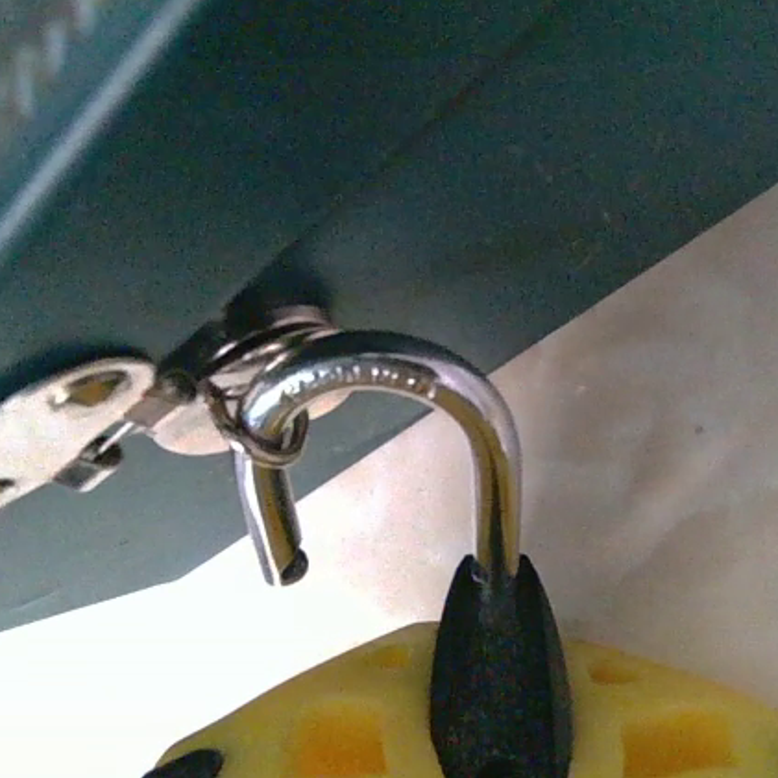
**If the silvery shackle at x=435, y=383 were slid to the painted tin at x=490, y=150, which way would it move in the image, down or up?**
up

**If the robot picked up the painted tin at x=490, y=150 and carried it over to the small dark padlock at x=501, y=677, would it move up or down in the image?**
down

